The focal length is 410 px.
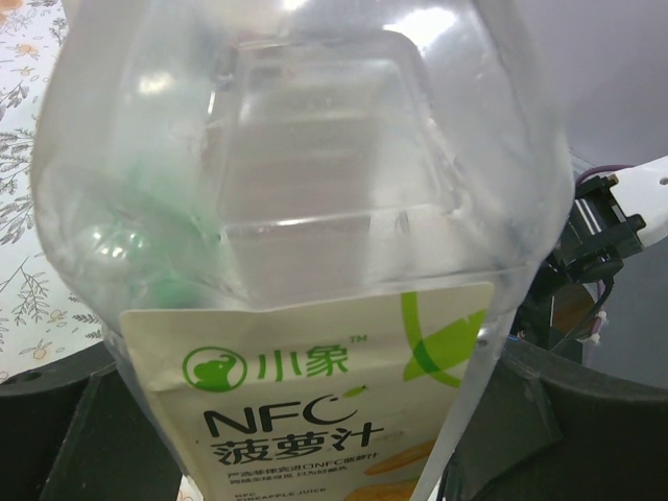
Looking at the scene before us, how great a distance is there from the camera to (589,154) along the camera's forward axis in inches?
25.68

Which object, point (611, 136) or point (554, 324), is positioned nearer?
point (554, 324)

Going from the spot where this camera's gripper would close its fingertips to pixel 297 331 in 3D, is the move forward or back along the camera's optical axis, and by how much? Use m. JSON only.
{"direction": "back", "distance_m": 0.082}

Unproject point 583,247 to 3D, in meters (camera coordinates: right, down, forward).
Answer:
(0.239, -0.006, 0.375)

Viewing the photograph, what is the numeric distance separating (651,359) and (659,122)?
0.339 m

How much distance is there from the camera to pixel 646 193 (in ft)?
1.162

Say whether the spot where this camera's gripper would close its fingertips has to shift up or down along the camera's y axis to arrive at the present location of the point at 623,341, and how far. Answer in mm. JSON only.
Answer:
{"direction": "down", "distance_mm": 88}

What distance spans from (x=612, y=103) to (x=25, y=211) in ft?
2.443

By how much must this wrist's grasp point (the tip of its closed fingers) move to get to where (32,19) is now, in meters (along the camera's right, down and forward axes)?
(-0.361, -0.309, 0.352)

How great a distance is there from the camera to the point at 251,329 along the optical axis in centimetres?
6.5

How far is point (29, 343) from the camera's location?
32.6cm

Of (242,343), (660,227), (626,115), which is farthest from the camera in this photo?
(626,115)

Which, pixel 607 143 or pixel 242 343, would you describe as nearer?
pixel 242 343

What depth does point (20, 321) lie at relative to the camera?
1.088ft

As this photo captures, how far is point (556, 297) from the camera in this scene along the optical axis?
0.472 m

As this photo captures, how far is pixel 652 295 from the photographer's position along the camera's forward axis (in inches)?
21.42

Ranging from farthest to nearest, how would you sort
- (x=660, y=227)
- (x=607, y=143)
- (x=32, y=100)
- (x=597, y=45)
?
(x=607, y=143) → (x=597, y=45) → (x=32, y=100) → (x=660, y=227)

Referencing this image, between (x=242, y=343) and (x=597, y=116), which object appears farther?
(x=597, y=116)

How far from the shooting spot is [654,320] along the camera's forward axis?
1.713 ft

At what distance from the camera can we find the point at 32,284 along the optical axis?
0.349 metres

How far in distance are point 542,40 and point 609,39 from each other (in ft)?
0.256

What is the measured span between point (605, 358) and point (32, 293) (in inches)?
23.46

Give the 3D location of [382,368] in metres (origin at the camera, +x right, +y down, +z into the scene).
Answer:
(0.009, 0.019, 0.066)

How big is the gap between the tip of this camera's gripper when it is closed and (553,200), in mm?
343

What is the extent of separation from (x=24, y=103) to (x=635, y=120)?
791 millimetres

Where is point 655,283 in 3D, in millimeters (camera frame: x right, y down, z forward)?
(456, 40, 558)

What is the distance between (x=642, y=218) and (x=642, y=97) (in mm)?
325
